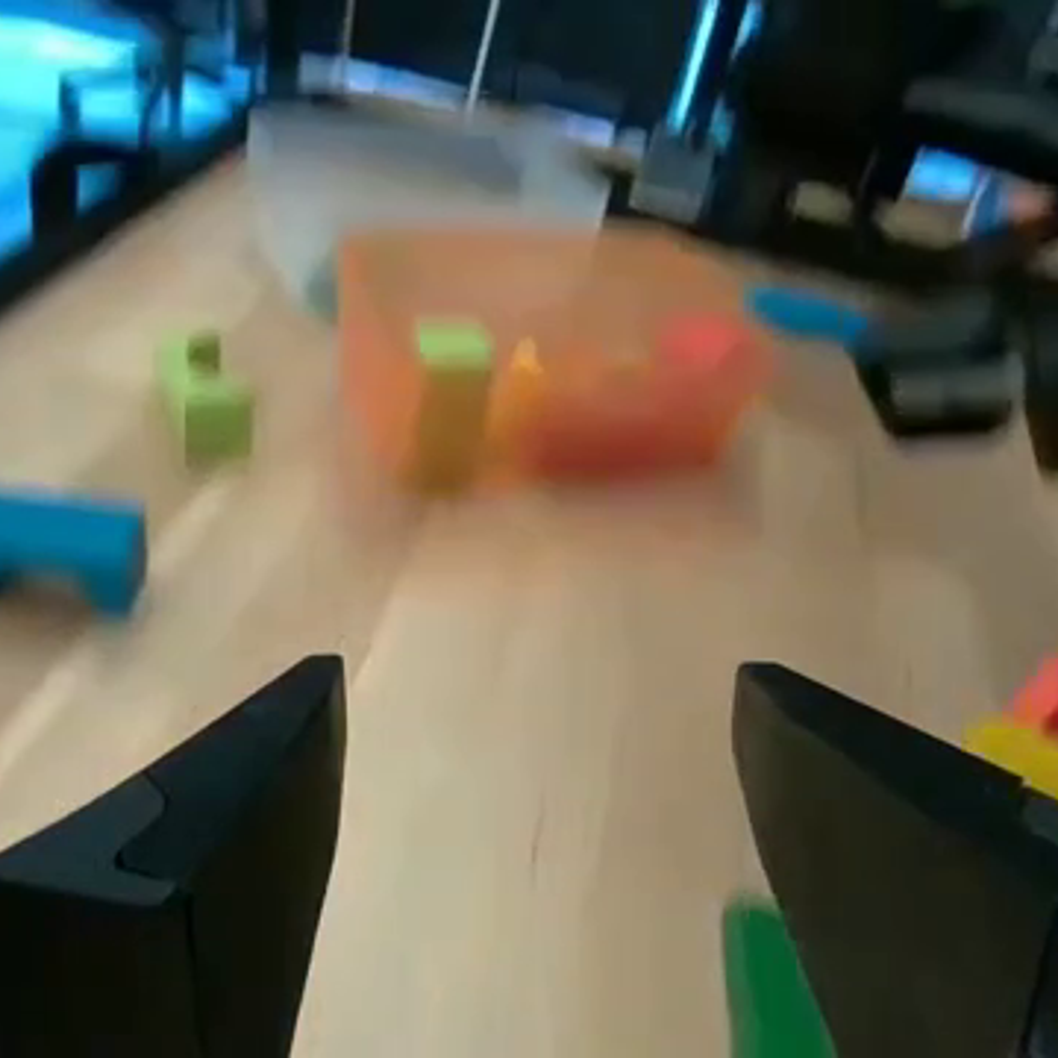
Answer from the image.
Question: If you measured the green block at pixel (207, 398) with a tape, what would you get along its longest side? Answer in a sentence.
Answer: The estimated length of the green block at pixel (207, 398) is 5.9 cm.

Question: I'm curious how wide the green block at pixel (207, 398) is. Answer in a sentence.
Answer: A gripper closing on the green block at pixel (207, 398) needs an opening of about 3.6 cm.

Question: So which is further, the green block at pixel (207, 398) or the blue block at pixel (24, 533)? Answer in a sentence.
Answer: Depth comparison of the green block at pixel (207, 398) and the blue block at pixel (24, 533): the farther is the green block.

